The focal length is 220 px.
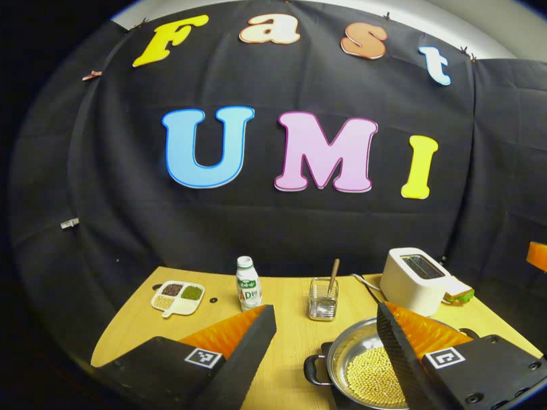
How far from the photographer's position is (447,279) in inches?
14.44

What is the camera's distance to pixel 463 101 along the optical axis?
612 mm

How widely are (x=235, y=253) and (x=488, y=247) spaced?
3.695ft

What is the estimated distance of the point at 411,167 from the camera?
714mm

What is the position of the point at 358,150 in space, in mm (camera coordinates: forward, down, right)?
(706, -228, 299)

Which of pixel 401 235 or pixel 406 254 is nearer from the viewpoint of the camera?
pixel 406 254

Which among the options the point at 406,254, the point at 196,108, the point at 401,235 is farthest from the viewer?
the point at 401,235

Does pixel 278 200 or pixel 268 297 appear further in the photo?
pixel 278 200

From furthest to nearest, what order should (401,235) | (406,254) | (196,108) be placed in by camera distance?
1. (401,235)
2. (196,108)
3. (406,254)

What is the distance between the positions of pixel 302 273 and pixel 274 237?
0.213 metres

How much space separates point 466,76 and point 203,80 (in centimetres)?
123.4

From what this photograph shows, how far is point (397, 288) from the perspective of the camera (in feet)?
1.578

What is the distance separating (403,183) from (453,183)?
31.3 centimetres

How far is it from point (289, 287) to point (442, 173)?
836 millimetres

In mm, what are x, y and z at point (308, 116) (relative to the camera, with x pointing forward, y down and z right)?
(674, -344, 105)

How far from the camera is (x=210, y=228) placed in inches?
30.34

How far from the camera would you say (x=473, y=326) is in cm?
29.4

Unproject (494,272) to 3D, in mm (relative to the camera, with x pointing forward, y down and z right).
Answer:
(534, 363, 978)

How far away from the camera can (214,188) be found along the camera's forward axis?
73.1 centimetres

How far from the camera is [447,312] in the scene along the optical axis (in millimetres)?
396

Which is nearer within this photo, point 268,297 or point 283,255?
point 268,297

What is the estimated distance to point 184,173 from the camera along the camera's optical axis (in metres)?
0.713

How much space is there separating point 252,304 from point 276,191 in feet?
1.386
